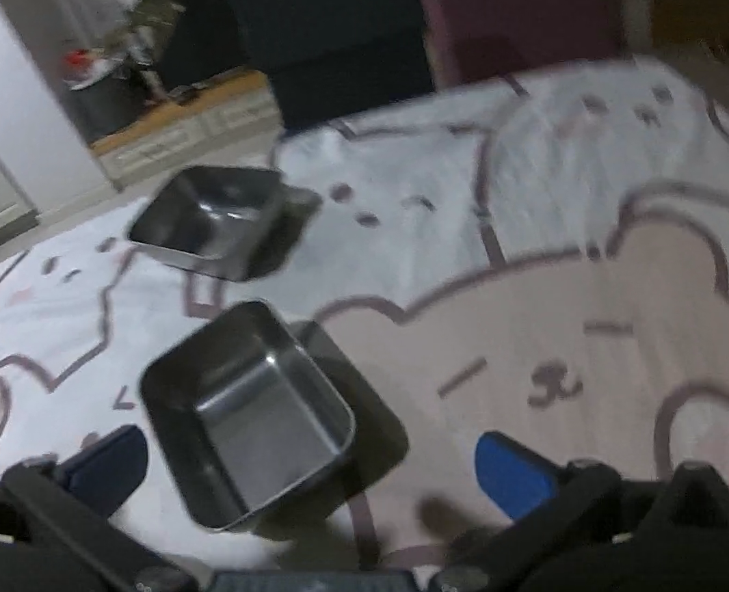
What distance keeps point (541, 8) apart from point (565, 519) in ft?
6.540

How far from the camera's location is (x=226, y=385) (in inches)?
13.60

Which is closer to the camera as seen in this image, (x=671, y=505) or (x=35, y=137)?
(x=671, y=505)

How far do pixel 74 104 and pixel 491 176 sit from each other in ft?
6.877

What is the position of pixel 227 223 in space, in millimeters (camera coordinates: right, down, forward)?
(-129, -70, 468)

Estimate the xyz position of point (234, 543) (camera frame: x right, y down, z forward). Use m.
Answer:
(-0.076, 0.149, 0.273)

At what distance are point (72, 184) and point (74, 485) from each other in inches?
93.83

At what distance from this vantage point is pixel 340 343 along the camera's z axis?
0.351 meters

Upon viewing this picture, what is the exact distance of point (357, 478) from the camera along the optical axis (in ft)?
0.936

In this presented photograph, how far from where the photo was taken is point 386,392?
31.8 cm

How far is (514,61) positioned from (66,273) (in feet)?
5.762

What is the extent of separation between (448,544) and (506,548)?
0.209m

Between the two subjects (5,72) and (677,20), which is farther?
(677,20)

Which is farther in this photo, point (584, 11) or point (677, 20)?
point (677, 20)

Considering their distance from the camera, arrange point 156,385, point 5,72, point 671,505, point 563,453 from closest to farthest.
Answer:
point 671,505 → point 563,453 → point 156,385 → point 5,72

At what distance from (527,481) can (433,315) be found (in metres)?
0.243

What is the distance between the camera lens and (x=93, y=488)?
9.4 cm

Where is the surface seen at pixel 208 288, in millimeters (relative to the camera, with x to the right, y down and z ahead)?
(-131, -7, 417)

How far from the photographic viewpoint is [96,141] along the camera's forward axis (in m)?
1.960

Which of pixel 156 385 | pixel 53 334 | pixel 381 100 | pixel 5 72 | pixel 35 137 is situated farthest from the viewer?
pixel 35 137

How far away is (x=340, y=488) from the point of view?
0.930ft

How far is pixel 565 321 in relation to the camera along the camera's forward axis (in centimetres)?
31.8

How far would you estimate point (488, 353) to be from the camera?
0.319m
